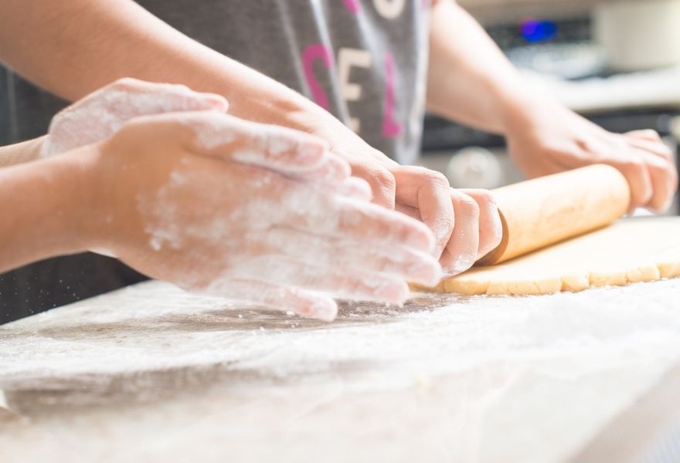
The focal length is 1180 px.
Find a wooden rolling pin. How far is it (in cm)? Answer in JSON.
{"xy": [557, 209], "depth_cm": 78.7}
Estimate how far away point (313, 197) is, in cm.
53.4
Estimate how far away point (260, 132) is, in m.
0.519
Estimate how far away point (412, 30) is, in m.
1.055
